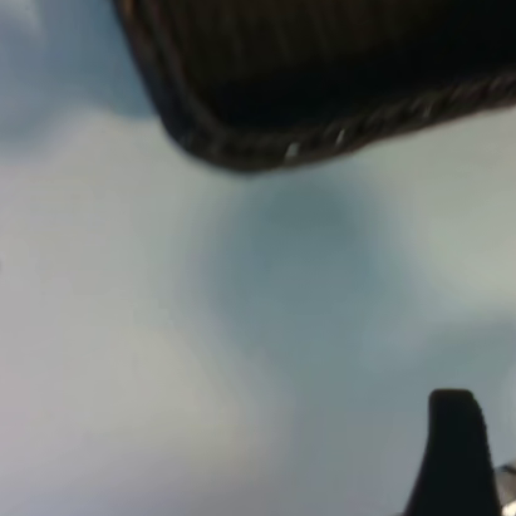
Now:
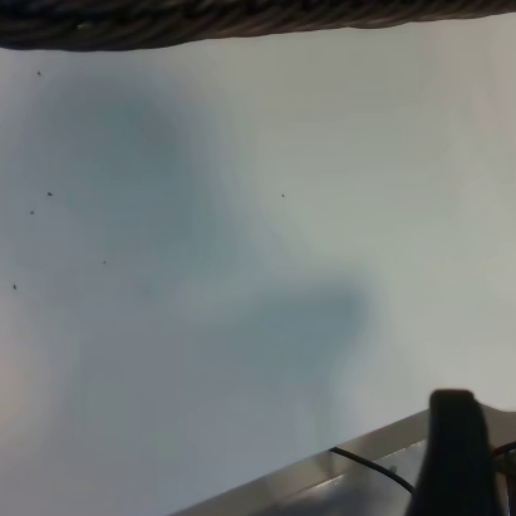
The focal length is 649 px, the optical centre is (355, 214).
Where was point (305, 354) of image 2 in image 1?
[479, 381]
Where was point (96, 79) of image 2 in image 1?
[297, 184]
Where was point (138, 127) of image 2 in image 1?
[330, 214]
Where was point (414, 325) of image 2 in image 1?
out of view
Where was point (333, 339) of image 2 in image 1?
[500, 366]
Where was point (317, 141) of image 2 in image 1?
[464, 204]
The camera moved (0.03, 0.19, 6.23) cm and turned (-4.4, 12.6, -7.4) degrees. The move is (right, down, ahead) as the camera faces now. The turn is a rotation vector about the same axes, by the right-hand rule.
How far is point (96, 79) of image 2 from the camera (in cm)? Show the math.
Same point in image 1: (297, 184)
Lens distortion: small
Without the rotation = (297, 184) rotated by (4.4, -12.6, 7.4) degrees = (155, 114)
Parallax in x = 155 - 96 = 59 px
Pixels from centre = 155 - 355 = -200 px
Depth = (focal length × move right - pixels from centre × move ahead) / parallax = (649 × 0.03 - (-200) × 6.23) / 59 = (19.47 - (-1246)) / 59 = 1265.47 / 59 = 21.4 cm
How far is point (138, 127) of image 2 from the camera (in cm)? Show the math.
Same point in image 1: (330, 214)
Lens distortion: small
Without the rotation = (330, 214) rotated by (4.4, -12.6, 7.4) degrees = (187, 150)
Parallax in x = 187 - 138 = 49 px
Pixels from centre = 187 - 355 = -168 px
Depth = (focal length × move right - pixels from centre × move ahead) / parallax = (649 × 0.03 - (-168) × 6.23) / 49 = (19.47 - (-1046.64)) / 49 = 1066.11 / 49 = 21.8 cm
